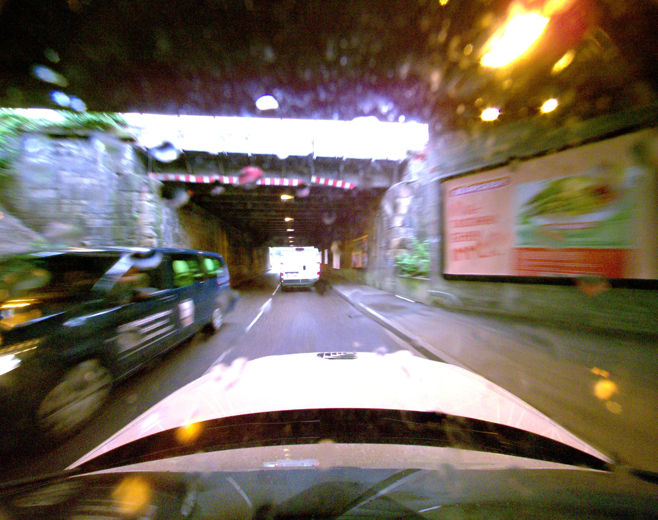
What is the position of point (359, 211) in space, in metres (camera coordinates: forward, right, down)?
(16.83, 1.79, -3.17)

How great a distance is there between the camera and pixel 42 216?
7992mm

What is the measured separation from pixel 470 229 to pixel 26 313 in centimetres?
764

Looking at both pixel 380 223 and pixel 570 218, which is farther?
pixel 380 223

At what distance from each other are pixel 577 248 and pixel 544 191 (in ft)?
4.29

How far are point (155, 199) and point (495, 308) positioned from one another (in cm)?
1106

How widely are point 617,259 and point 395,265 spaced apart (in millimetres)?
6018

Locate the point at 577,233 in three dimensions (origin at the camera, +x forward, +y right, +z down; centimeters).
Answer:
(491, 486, -48)

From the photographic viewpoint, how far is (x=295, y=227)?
22.1 m

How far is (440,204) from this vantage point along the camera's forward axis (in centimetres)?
679

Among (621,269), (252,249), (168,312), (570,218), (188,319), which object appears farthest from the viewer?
(252,249)

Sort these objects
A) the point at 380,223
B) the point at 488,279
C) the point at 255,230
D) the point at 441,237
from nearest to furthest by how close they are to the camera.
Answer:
the point at 488,279 < the point at 441,237 < the point at 380,223 < the point at 255,230

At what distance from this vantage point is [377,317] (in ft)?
20.3

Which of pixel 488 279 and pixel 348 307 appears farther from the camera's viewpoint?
pixel 348 307

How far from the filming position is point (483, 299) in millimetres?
6221

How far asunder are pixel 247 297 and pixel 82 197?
6.52 m

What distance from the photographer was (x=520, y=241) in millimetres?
5583

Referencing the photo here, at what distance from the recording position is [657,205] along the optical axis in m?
4.16

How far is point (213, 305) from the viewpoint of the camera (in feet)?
16.8

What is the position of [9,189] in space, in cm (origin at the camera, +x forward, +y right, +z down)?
(782, -1028, -217)

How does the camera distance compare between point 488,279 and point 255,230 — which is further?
point 255,230

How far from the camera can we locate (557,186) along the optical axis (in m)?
5.10

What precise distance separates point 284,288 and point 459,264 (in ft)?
26.7
